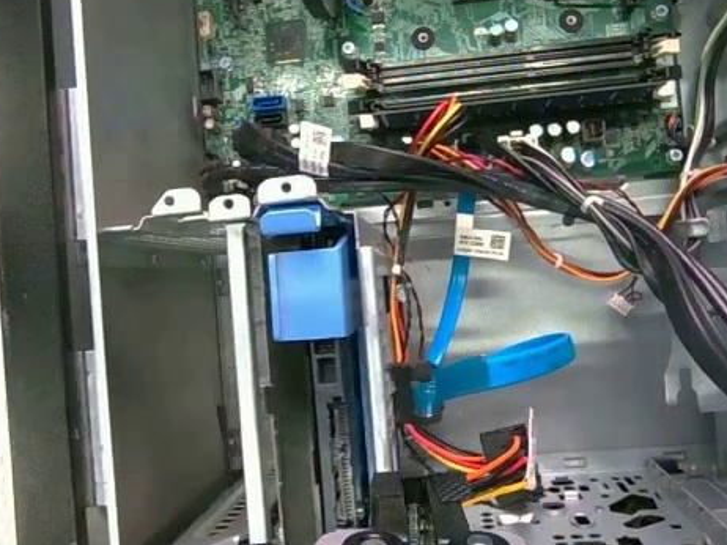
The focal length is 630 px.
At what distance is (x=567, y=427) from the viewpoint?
12.82 inches

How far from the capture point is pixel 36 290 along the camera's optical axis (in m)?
0.175

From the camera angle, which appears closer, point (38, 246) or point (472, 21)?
point (38, 246)

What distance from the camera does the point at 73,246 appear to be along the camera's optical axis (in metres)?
0.180

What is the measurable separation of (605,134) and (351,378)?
193 mm

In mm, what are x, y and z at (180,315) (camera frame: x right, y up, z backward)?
(-84, -20, -290)

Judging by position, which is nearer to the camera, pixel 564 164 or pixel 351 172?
pixel 351 172

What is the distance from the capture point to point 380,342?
0.193 meters

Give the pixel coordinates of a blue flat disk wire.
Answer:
(499,364)

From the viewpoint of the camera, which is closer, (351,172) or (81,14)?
(81,14)

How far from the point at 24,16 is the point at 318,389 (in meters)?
0.136

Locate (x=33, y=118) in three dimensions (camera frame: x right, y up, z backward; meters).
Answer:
(-0.093, 0.043, -0.176)

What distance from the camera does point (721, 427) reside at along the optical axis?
29.5 cm

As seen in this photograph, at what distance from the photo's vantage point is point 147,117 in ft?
0.837

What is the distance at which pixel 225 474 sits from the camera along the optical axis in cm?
32.6

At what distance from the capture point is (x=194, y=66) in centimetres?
32.1

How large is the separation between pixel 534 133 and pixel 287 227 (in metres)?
0.169

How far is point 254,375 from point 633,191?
0.727ft
